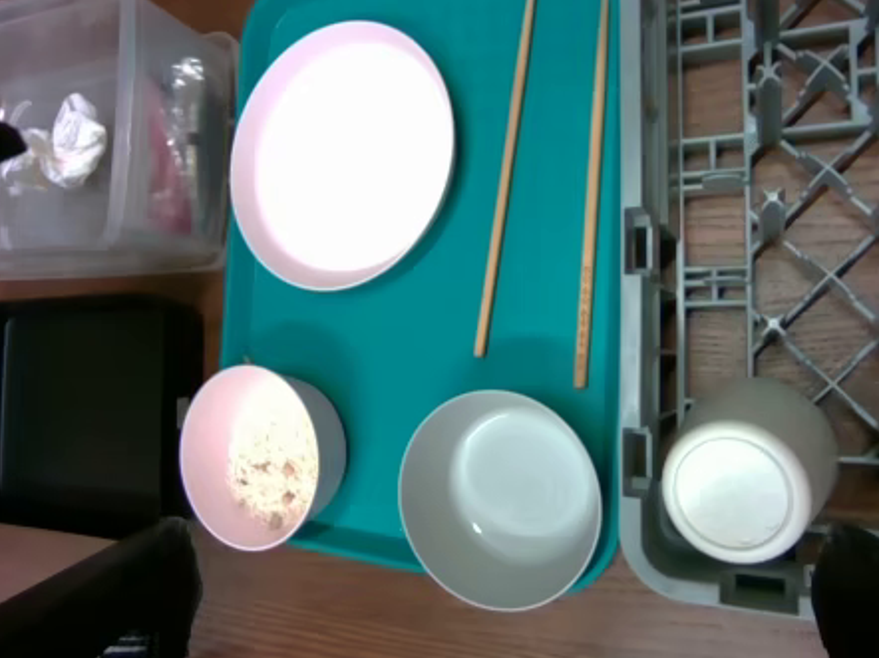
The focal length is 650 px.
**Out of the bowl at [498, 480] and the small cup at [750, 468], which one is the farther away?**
The bowl is farther.

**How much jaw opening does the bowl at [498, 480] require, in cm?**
Somewhere near 11.4cm.

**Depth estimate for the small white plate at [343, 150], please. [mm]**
456mm from the camera.

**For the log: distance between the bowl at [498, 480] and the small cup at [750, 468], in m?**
0.187m

